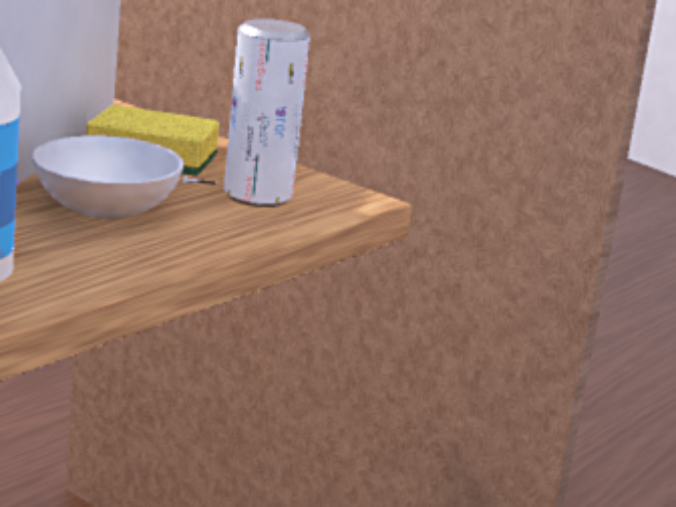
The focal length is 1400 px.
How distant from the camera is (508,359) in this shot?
1.470m

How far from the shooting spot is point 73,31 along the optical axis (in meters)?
1.087

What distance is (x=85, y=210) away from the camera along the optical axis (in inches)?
38.16

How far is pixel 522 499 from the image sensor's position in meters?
1.499

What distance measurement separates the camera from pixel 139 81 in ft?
5.649

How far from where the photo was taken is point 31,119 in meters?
1.037

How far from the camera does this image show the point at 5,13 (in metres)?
0.954
